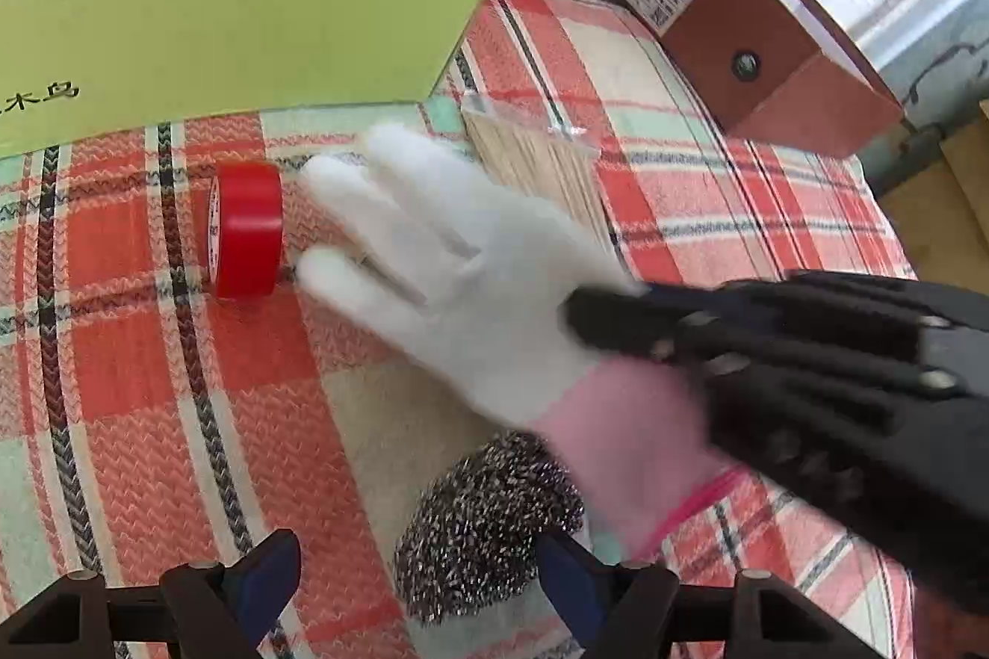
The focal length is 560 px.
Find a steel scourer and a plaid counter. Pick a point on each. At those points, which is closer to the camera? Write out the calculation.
Steel scourer: pixel (480, 533), depth: about 18.0 cm
Plaid counter: pixel (92, 384), depth: about 15.9 cm
Compare the depths: 15.9 < 18.0
Answer: plaid counter
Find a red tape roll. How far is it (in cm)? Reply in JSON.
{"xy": [245, 227], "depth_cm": 15.0}
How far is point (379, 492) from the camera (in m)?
0.184
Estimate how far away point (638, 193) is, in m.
0.277
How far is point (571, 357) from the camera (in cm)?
16.3
